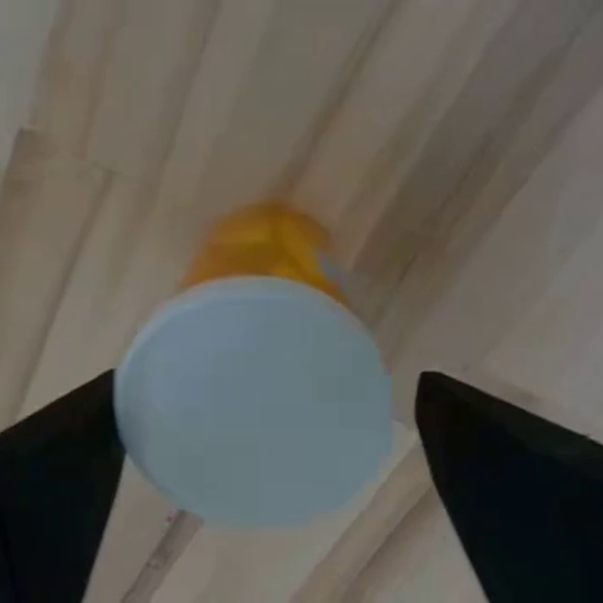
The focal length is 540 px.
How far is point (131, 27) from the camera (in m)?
0.121
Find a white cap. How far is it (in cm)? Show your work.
Pixel: (255, 379)
Endpoints: (116, 401), (391, 401)
Span in pixels = 391 - 116 = 275 px
True span ≈ 4.2 cm
Distance from the camera = focal length * true span / span in pixels = 540 * 4.2 / 275 = 8.2 cm
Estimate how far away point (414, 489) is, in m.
0.168
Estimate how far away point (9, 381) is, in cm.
16.2
